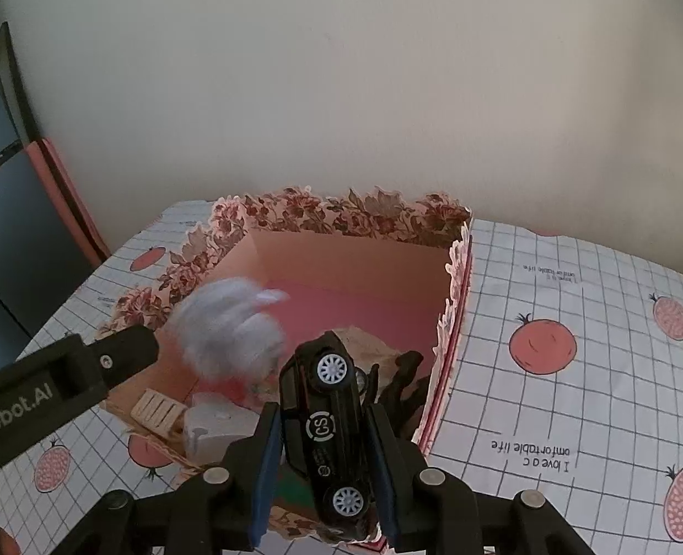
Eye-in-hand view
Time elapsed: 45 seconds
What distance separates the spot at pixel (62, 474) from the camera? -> It's roughly 8.8 inches from the lens.
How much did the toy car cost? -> The photo doesn't show what the toy car cost, so I can't tell.
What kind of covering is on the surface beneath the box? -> A white grid-patterned cloth with red fruit
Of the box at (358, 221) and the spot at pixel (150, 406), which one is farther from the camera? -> The box at (358, 221) lies farther out.
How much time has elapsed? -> 45 seconds
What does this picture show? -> A black gripper holds a black toy car over an open, flower-trimmed box with assorted items inside, on a white grid-patterned covering with fruit prints.
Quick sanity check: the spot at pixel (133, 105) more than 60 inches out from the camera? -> No
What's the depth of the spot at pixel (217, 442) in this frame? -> Depth: 6.9 inches.
